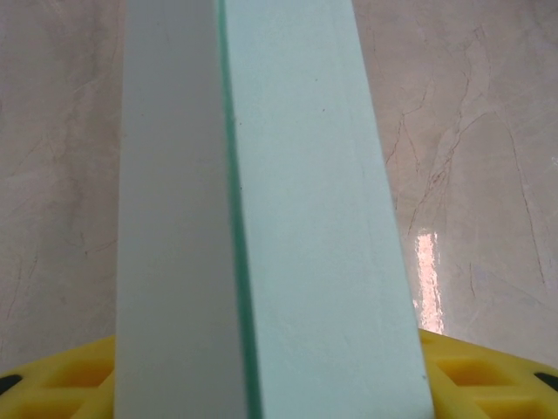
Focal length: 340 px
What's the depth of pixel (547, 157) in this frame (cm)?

approx. 20.9 centimeters

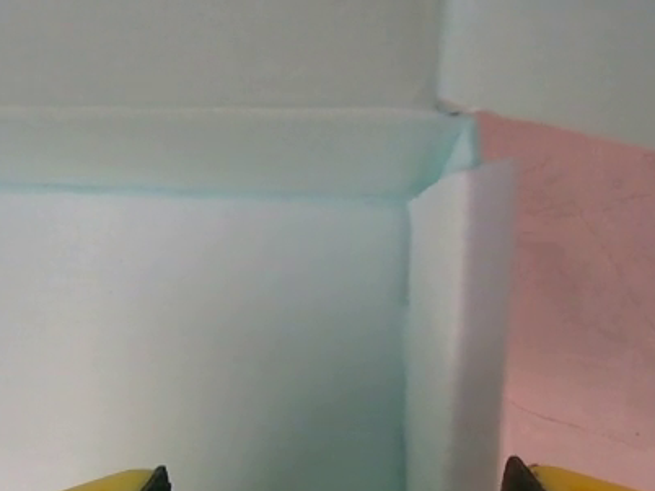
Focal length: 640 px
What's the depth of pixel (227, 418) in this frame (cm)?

approx. 15.5 centimeters

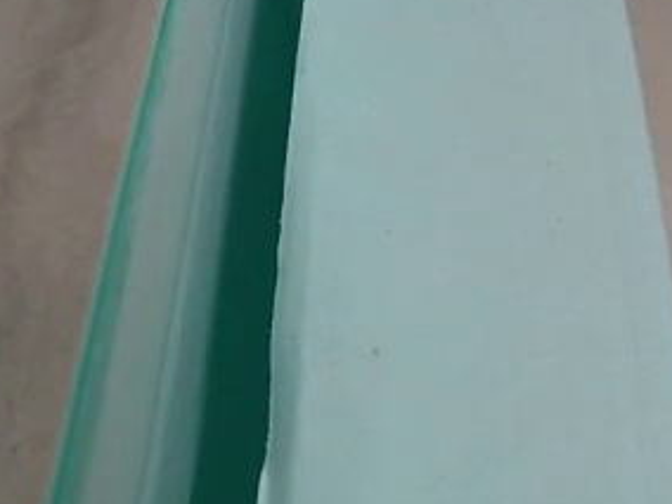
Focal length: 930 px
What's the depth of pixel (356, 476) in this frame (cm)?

approx. 7.1 centimeters

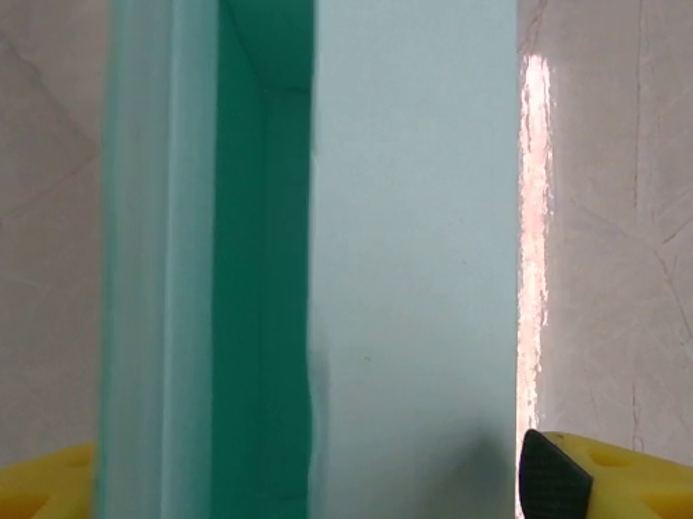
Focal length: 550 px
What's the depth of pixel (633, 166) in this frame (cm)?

approx. 21.1 centimeters

